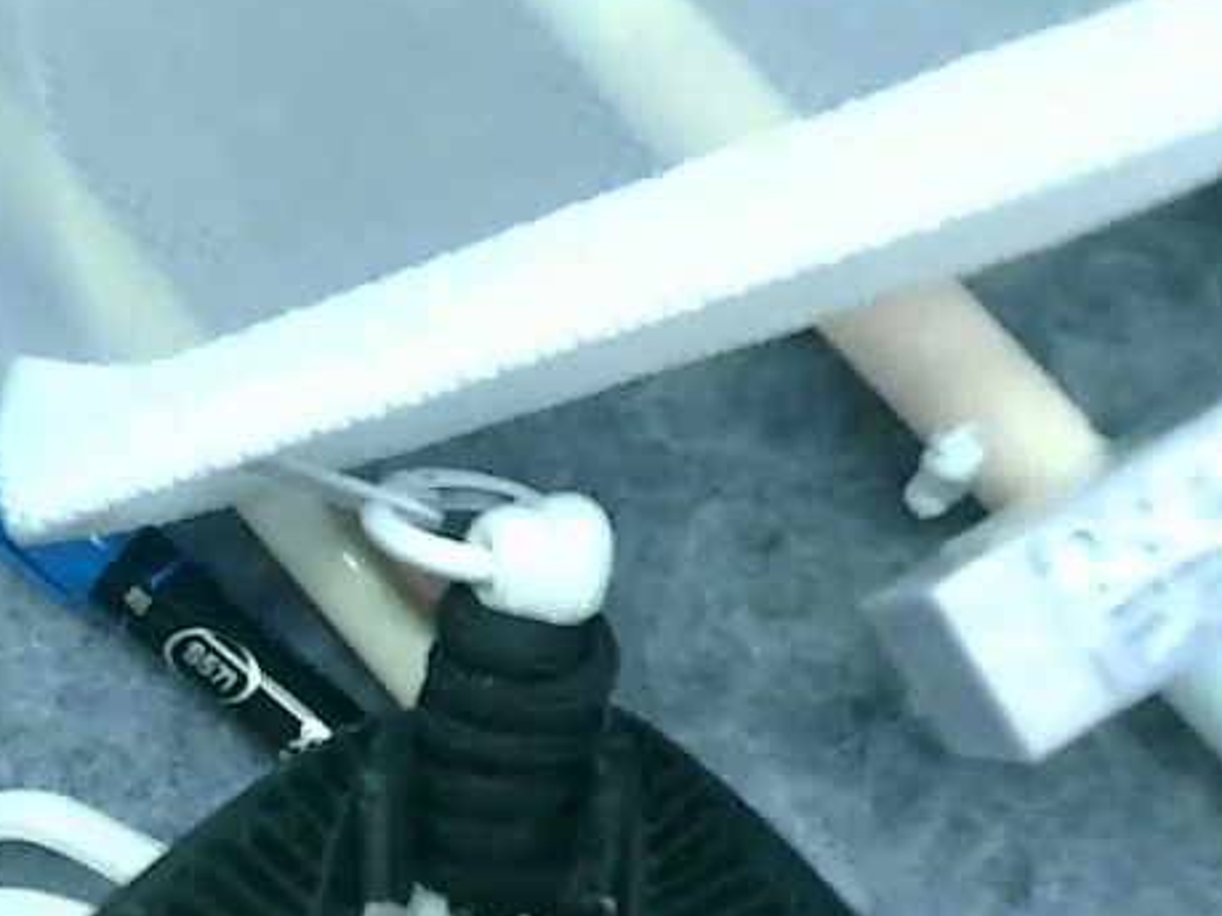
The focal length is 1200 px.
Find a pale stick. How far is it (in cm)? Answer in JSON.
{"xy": [653, 54], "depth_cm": 12.3}
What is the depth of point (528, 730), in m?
0.115
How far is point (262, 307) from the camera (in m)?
0.135
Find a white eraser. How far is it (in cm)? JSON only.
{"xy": [1146, 579], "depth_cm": 9.6}
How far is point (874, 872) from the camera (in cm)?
13.1
